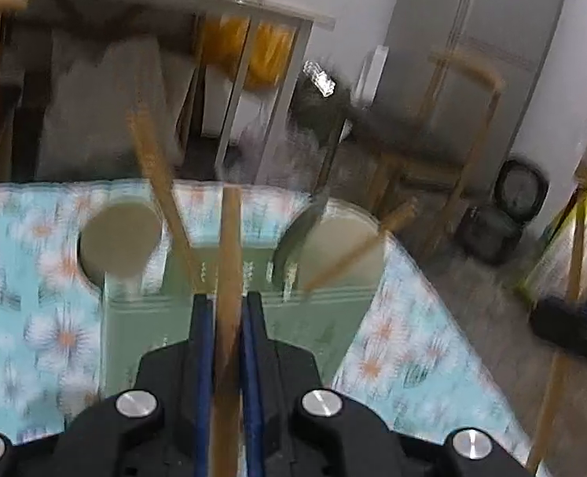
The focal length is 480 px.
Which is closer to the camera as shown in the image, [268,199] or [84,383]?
[84,383]

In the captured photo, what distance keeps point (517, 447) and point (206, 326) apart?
0.43 meters

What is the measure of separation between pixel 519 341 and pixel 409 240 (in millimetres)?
570

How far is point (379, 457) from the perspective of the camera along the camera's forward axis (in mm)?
70

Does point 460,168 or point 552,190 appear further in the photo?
point 552,190

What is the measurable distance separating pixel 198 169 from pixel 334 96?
76.0cm

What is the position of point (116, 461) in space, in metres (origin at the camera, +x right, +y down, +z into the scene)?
(-0.025, 0.034, 0.063)

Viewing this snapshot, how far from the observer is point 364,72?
94.30 inches

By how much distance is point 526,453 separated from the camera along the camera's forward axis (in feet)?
1.32

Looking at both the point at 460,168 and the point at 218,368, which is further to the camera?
the point at 460,168

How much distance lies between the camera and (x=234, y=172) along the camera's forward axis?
1.79 meters

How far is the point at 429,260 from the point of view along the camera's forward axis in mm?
1738

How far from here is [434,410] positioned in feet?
1.40

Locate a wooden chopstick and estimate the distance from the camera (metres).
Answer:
(226,374), 0.104 metres

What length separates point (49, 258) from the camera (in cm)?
44.1

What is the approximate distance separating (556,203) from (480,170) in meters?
0.45

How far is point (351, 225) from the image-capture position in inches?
13.02

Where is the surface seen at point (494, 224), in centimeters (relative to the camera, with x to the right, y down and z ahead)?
(80.7, -4.2, 181.7)
